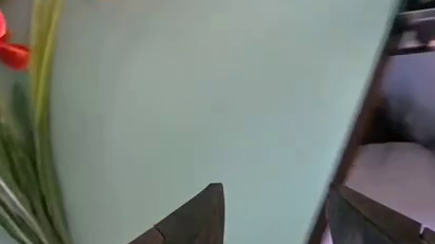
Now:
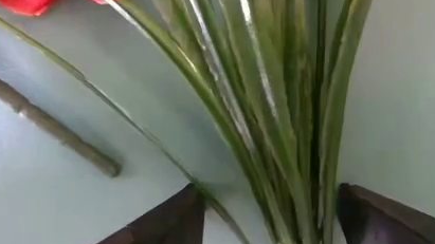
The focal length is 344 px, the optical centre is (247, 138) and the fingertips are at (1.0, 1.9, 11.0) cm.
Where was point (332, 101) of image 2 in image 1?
[41, 151]
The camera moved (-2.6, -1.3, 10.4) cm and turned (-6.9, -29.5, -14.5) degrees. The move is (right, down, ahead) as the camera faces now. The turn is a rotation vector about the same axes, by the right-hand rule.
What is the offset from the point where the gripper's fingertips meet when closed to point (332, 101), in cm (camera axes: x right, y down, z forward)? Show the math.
Same point in image 1: (41, 151)
Lens distortion: small
With the camera's turn undone = (41, 151) rotated by (6.9, 29.5, 14.5) degrees = (244, 86)
Parallax in x = 244 - 332 = -88 px
Pixels from centre = 244 - 247 = -3 px
Depth = (focal length * move right - pixels from centre * move ahead) / parallax = (344 * (-2.6) - (-3) * 10.4) / (-88) = (-894.4 - (-31.2)) / (-88) = -863.2 / (-88) = 9.8 cm
Right of the camera = (x - centre x) * depth / focal length = (332 - 247) * 9.8 / 344 = 2.4 cm
Down from the camera = (y - centre y) * depth / focal length = (101 - 138) * 9.8 / 344 = -1.1 cm
Offset = (right, down, depth) - fingertips = (2.4, -1.1, 9.8) - (1.0, 1.9, 11.0) = (1.4, -3.0, -1.2) cm
Between the fingers? no
